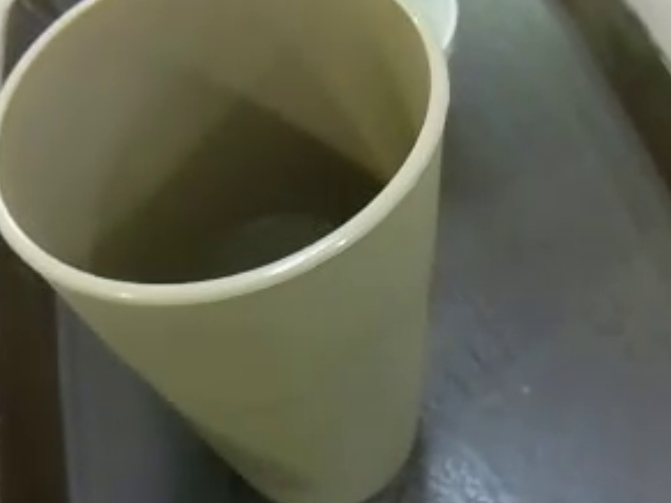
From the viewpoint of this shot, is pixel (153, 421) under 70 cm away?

yes

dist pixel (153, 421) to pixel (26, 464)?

48 mm

